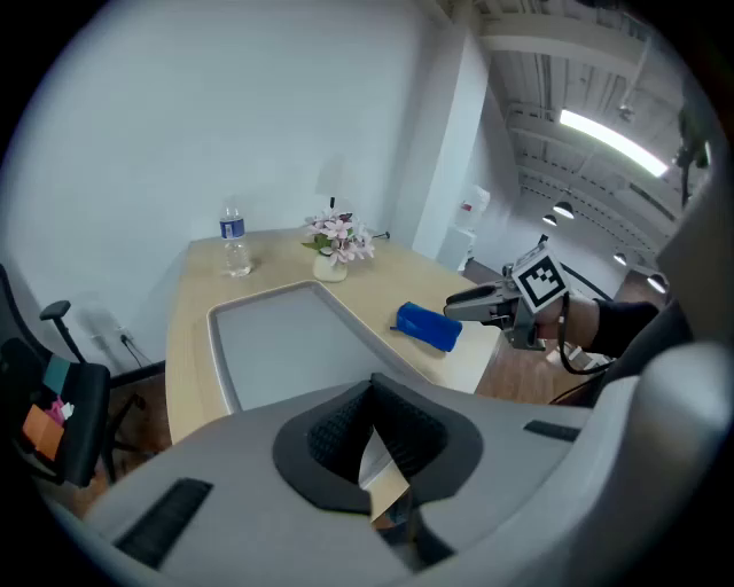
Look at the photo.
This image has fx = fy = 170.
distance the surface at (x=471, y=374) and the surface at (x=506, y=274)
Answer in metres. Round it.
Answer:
~0.22 metres
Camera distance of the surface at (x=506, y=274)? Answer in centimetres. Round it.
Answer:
~25 centimetres
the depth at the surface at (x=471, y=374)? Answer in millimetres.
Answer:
~315 millimetres
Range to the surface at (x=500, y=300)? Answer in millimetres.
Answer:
~219 millimetres
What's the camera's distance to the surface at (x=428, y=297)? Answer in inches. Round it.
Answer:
~21 inches
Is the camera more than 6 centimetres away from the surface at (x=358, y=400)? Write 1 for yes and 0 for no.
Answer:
1
